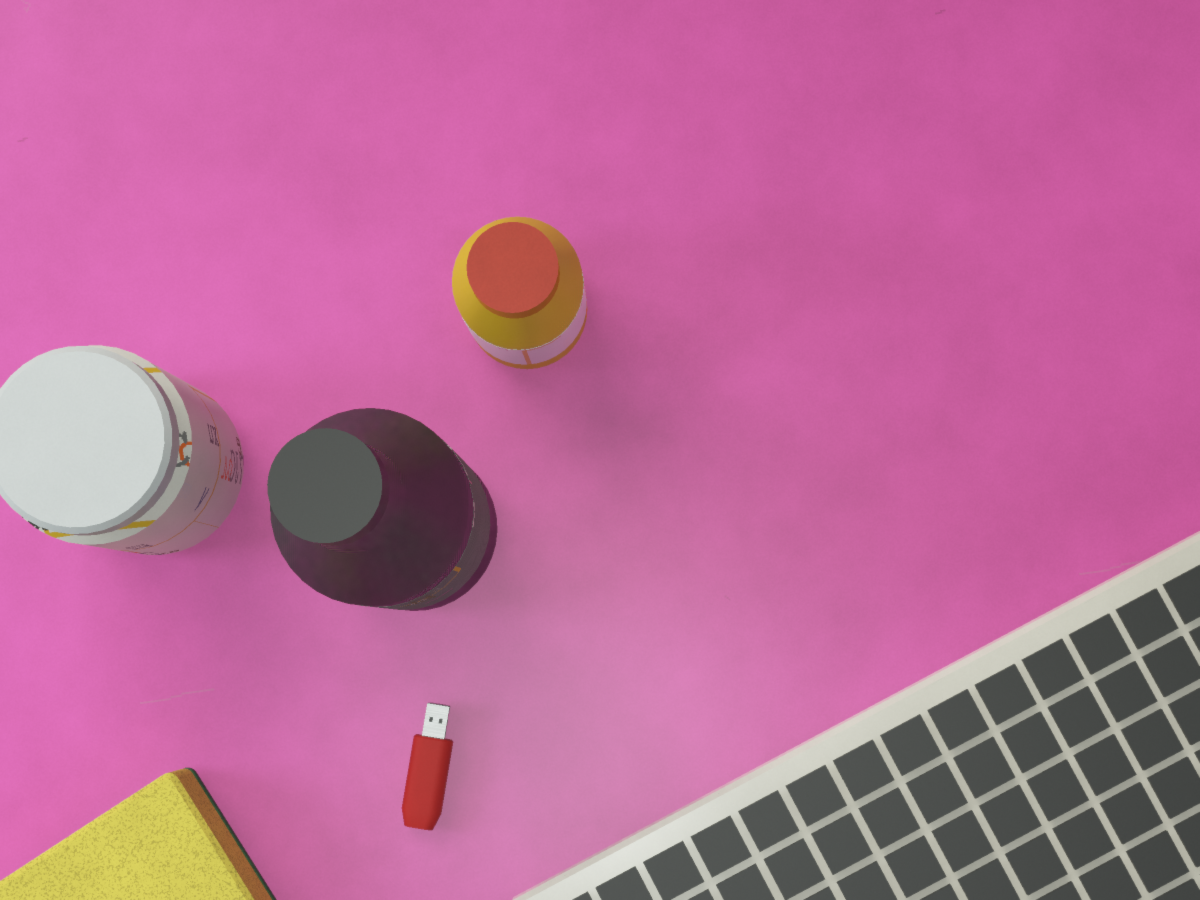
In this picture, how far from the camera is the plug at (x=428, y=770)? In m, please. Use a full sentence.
The scene depth at the plug at (x=428, y=770) is 0.782 metres.
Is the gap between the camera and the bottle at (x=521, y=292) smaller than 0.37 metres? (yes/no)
No.
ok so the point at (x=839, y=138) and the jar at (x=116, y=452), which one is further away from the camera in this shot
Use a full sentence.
In this photo, of the point at (x=839, y=138) and the jar at (x=116, y=452), the more distant one is the point at (x=839, y=138).
